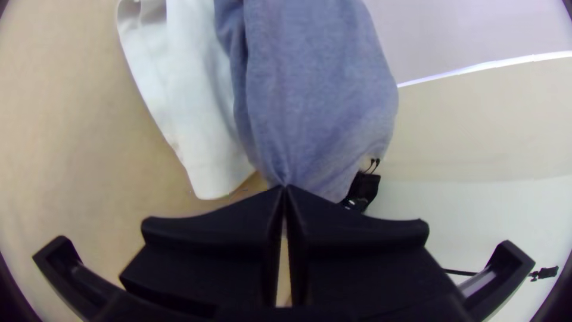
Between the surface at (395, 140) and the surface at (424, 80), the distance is 44.7 cm.
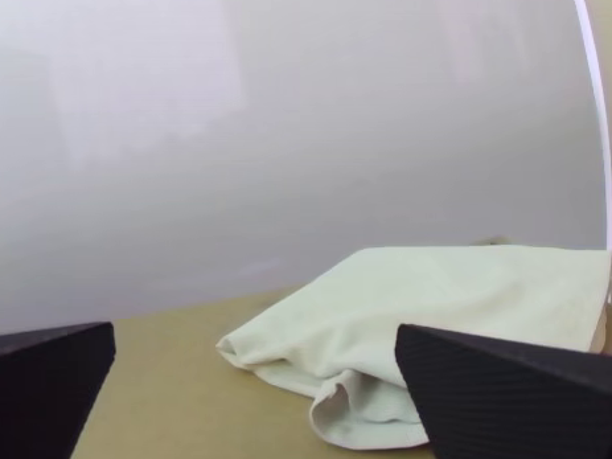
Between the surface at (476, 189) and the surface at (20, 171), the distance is 72.7 cm.
